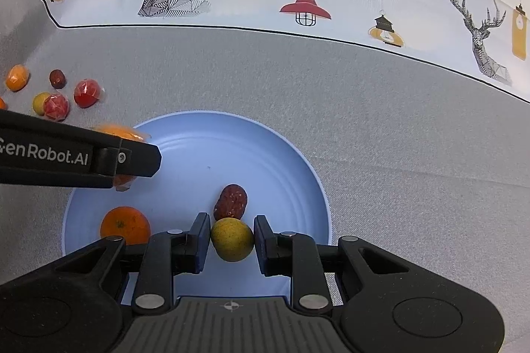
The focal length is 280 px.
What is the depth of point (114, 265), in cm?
7.4
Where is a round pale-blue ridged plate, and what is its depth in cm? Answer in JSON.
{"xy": [272, 160], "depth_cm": 22.8}
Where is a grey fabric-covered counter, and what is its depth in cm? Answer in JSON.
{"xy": [365, 115], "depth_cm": 27.4}
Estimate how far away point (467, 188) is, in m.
0.215
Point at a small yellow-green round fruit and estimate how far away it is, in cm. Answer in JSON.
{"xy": [232, 239], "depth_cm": 12.8}
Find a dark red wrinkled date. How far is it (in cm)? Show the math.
Pixel: (231, 202)
Edge pixels: (215, 202), (247, 202)
Apparent size = 247 - 215 = 32 px
True size ≈ 2.3 cm
Depth = focal length × true size / apparent size = 280 × 2.3 / 32 = 20.1 cm
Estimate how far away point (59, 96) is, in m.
0.265
